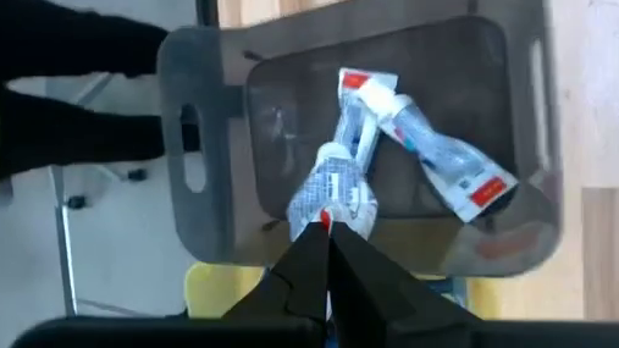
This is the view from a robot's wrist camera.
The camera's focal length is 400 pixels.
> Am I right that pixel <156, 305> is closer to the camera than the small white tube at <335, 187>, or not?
No
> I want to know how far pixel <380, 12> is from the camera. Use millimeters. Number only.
247
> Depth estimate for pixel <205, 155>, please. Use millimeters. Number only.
264
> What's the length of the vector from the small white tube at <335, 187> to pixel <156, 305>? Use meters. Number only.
1.569
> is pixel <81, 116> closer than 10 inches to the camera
No
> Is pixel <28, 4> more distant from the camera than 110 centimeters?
No
